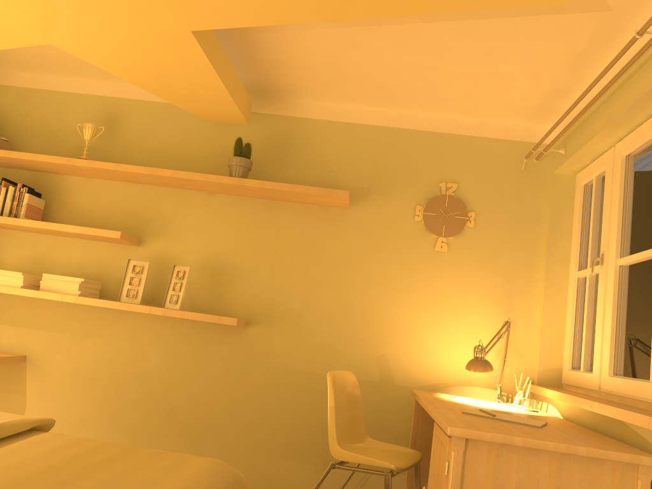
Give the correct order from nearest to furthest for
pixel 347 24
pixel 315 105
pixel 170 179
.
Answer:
pixel 347 24 → pixel 170 179 → pixel 315 105

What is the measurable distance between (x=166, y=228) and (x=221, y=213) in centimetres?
36

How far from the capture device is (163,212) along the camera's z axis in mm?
3581

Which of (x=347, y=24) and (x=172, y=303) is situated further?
(x=172, y=303)

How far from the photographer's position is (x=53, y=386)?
3.44 metres

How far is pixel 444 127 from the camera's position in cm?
356

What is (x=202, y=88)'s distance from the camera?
302 centimetres

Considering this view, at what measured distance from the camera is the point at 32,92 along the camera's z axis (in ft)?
12.4

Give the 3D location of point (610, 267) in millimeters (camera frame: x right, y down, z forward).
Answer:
(1376, 109, 2732)

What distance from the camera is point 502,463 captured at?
6.06 ft

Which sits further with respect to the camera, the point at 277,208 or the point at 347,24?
the point at 277,208

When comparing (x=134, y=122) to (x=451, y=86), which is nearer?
(x=451, y=86)

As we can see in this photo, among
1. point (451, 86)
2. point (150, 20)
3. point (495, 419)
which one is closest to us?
point (495, 419)

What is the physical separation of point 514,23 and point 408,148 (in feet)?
3.89

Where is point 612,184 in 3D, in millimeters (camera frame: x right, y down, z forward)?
(1444, -300, 2848)

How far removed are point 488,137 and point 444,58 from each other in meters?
0.85

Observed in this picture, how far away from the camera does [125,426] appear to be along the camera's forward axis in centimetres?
338

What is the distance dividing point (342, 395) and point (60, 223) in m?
2.13

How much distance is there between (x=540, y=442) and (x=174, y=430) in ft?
7.43

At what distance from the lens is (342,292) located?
3.43 metres

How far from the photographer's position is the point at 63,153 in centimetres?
369

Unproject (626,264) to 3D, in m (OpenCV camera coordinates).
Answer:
(1.40, 0.09, 2.62)

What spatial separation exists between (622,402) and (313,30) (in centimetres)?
223
